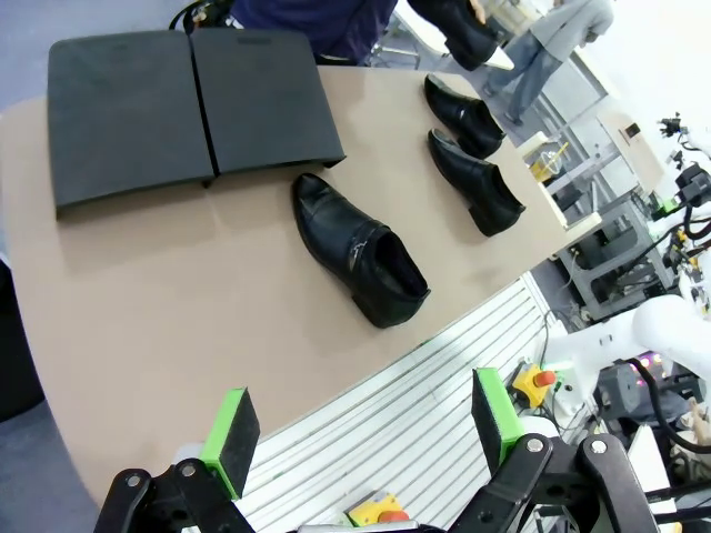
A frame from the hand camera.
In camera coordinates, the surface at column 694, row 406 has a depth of 179.9 cm.
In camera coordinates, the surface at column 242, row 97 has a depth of 53.7 cm.
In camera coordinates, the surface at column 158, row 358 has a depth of 43.2 cm.
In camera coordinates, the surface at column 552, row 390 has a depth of 89.7 cm.
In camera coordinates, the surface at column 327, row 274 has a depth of 59.7 cm.
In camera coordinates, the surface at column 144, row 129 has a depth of 44.7 cm.
